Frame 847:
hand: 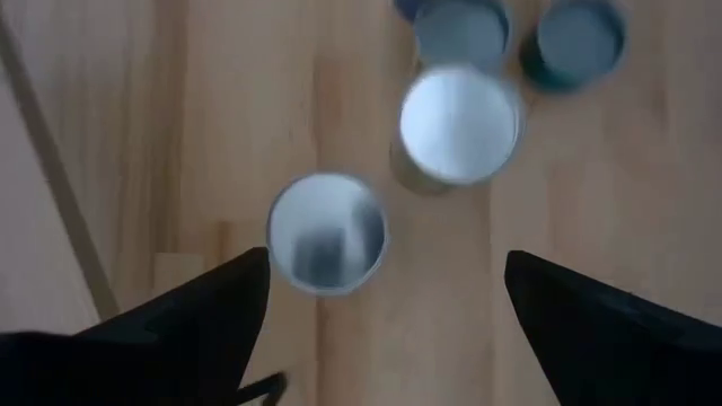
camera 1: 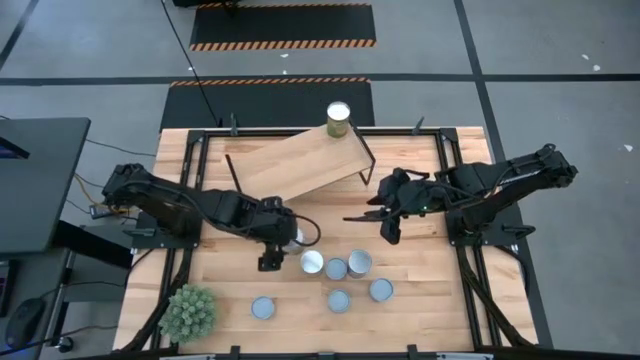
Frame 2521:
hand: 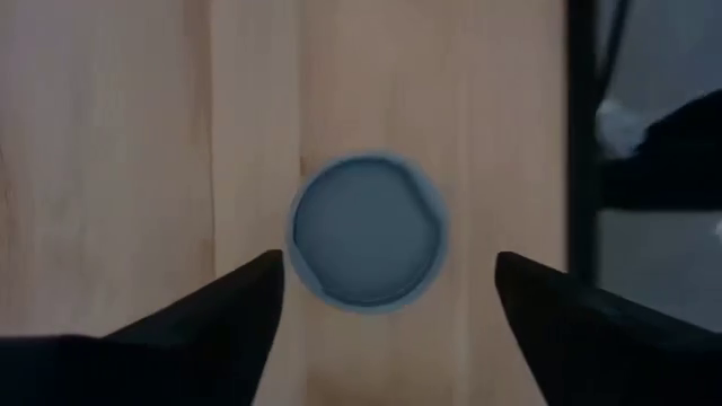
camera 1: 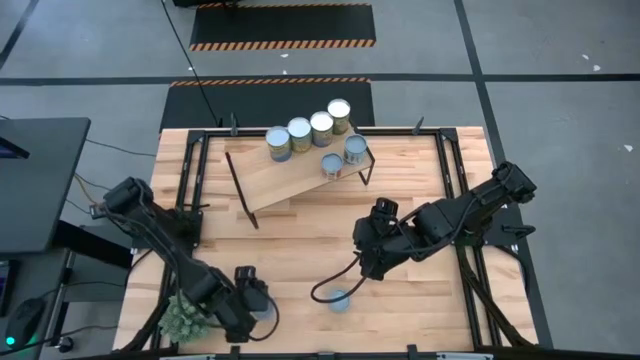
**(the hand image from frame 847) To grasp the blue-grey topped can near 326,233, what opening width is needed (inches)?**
2.7 inches.

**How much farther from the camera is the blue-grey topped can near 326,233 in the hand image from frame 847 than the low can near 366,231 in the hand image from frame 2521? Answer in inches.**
1.6 inches.

